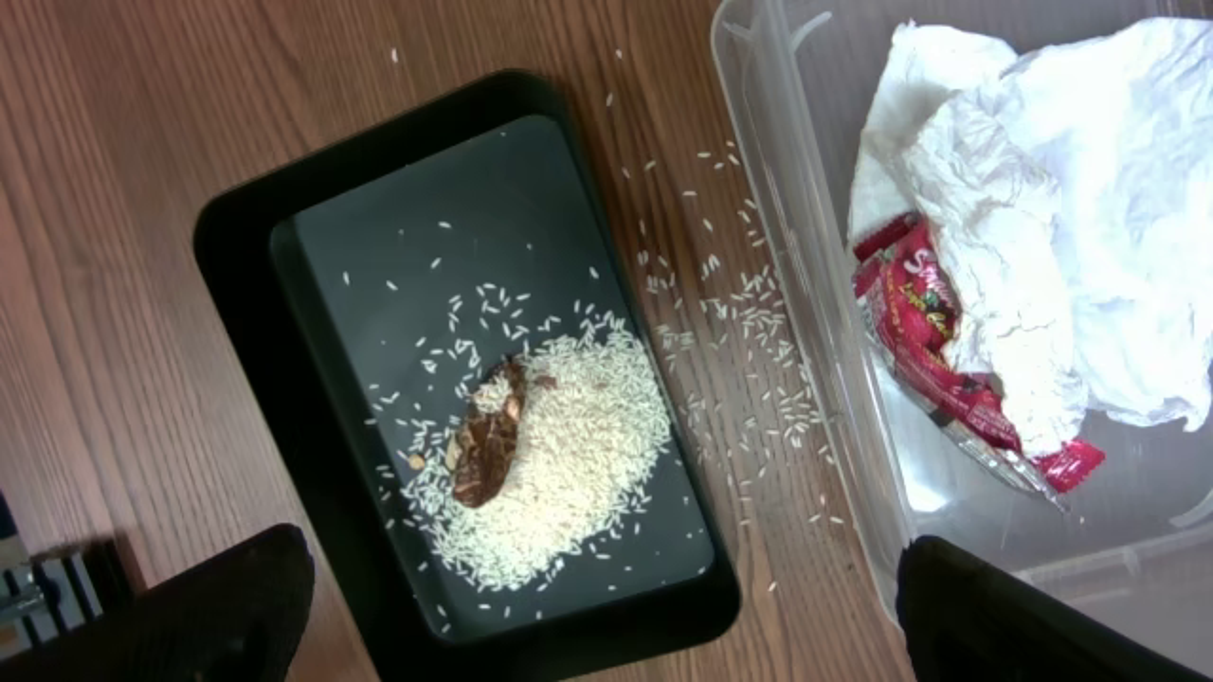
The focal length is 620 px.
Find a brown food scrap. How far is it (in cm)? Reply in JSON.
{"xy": [486, 438], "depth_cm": 29.6}
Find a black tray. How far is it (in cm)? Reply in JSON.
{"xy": [323, 340], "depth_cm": 31.9}
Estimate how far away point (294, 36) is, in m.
0.30
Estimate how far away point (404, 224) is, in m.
0.30
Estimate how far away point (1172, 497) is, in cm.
28.7
